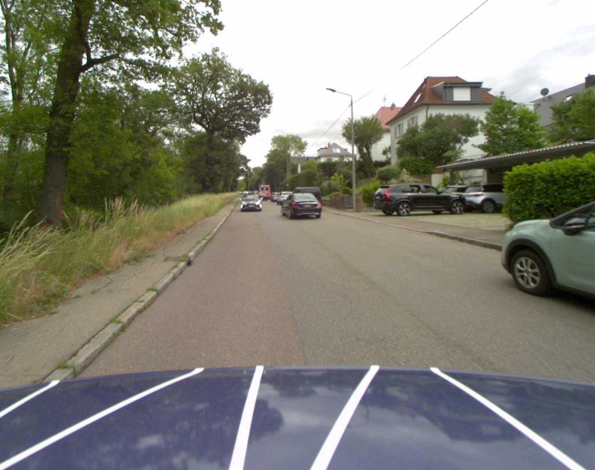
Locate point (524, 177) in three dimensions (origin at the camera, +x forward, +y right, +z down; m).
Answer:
(9.79, 6.02, -1.61)

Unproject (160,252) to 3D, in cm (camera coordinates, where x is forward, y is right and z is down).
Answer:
(935, -391, 48)

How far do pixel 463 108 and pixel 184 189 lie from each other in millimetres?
29752

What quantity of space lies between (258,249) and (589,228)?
7.42 metres

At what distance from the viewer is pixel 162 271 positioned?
6.94 metres

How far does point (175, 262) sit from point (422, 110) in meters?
33.2

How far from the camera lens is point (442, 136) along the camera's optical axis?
1085 inches

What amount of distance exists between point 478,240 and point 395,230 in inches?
148

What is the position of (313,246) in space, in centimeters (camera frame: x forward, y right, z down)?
(1060, 42, 33)

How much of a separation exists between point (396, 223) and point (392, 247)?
6630 mm

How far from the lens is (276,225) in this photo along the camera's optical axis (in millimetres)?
17014

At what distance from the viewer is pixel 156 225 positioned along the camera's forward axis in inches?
442

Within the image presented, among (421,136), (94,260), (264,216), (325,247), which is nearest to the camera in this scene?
(94,260)

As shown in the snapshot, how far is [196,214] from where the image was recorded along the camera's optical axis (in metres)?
17.8

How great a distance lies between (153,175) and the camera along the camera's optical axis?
22.6m

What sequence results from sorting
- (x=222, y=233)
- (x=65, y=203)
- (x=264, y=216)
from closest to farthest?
(x=65, y=203)
(x=222, y=233)
(x=264, y=216)

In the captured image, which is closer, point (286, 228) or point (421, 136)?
point (286, 228)

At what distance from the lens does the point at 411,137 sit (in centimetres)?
2915

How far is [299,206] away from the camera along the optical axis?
61.0 ft

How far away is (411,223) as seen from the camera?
15728mm

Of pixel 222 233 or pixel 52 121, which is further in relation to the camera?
pixel 222 233

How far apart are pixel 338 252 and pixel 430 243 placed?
3.06 m

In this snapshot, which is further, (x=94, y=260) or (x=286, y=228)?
(x=286, y=228)
